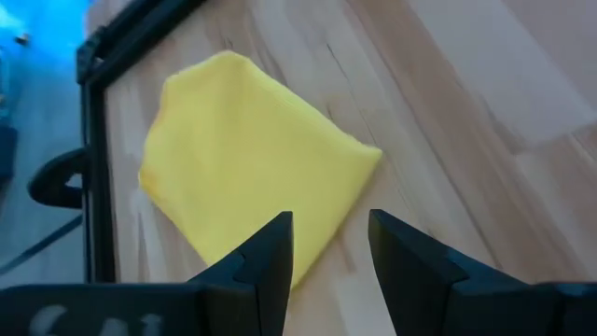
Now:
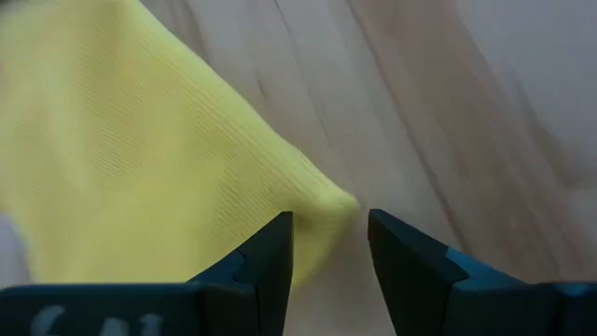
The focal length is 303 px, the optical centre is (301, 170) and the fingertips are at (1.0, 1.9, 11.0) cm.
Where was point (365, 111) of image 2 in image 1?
[394, 117]
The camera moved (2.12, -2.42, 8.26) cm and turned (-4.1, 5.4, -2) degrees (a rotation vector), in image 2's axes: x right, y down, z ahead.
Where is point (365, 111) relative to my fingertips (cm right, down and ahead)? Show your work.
Match in image 1: (394, 117)
Lens distortion: small
Without the rotation = (394, 117) rotated by (4.1, -5.4, 2) degrees = (367, 99)
Disparity in y = 99 − 111 = -12 px
Pixels from centre = 99 − 170 = -71 px
Depth = (focal length × move down − pixels from centre × move ahead) / disparity = (303 × (-2.42) − (-71) × 8.26) / (-12) = (-733.26 − (-586.46)) / (-12) = -146.8 / (-12) = 12.2 cm
Right of the camera = (x − centre x) × depth / focal length = (365 − 301) × 12.2 / 303 = 2.6 cm
Down from the camera = (y − centre y) × depth / focal length = (111 − 170) × 12.2 / 303 = -2.4 cm
From the fingertips = (right, down, depth) − fingertips = (2.6, -2.4, 12.2) − (1.0, 1.9, 11.0) = (1.6, -4.3, 1.2) cm
Between the fingers? no
